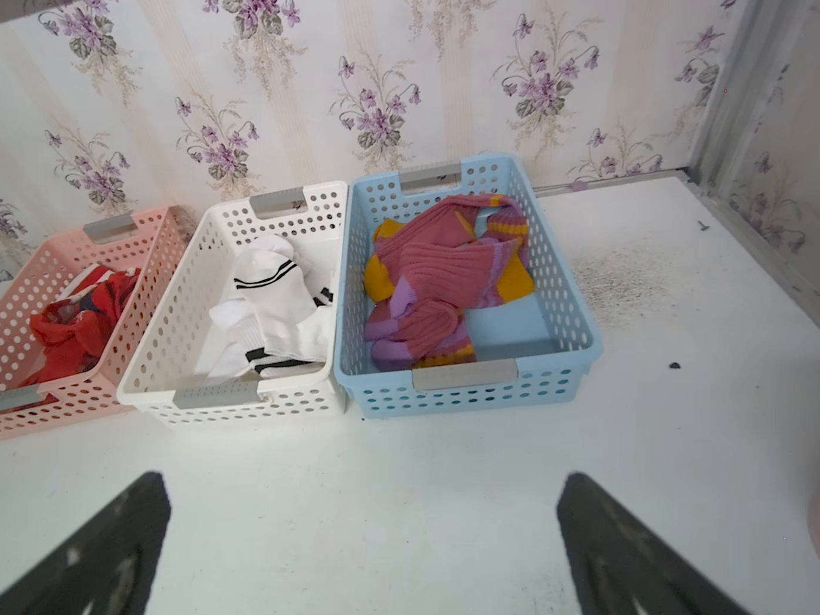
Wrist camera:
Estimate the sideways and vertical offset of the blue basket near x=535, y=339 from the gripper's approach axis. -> right by 0.180 metres, then down by 0.151 metres
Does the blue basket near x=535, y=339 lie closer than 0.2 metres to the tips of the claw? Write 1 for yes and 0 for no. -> 0
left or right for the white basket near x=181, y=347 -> left
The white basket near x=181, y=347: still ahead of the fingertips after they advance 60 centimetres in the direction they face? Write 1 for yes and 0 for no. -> 0
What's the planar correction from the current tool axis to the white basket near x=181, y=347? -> left by 0.209 metres, then down by 0.197 metres
